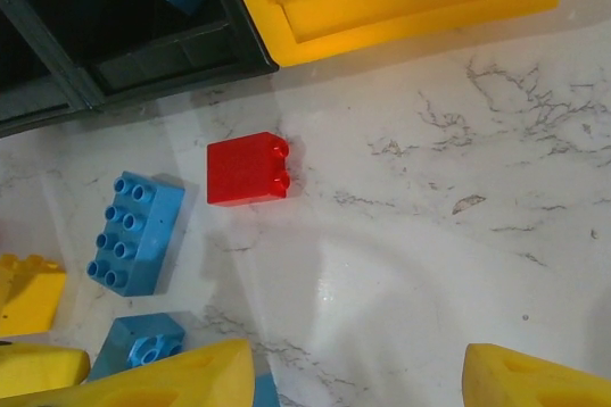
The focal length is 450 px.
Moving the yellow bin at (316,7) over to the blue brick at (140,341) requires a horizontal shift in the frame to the left.
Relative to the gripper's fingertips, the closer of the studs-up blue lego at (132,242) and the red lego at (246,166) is the red lego.
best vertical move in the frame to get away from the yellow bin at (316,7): down
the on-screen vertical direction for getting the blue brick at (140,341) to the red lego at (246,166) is up
